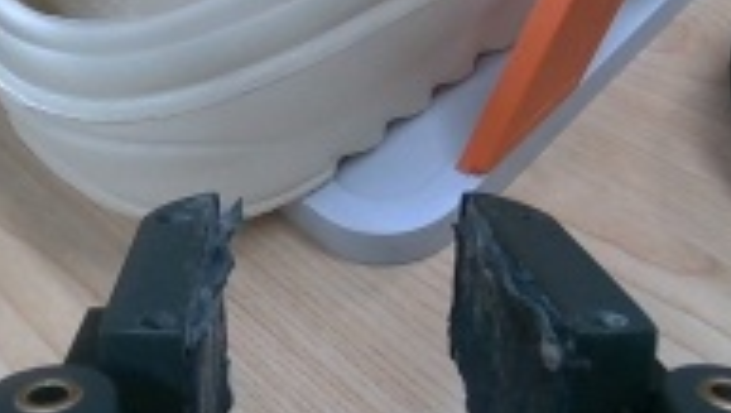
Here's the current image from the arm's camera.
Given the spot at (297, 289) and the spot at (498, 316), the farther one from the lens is the spot at (297, 289).
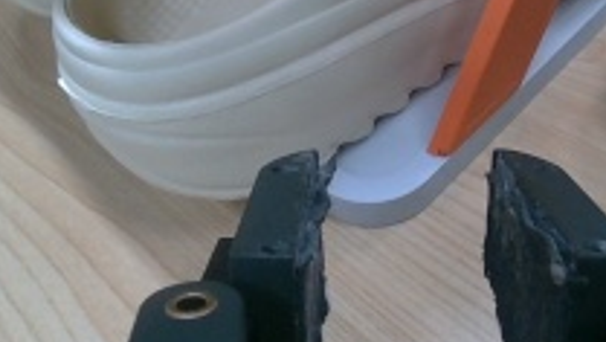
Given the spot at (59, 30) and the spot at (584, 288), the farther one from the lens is the spot at (59, 30).
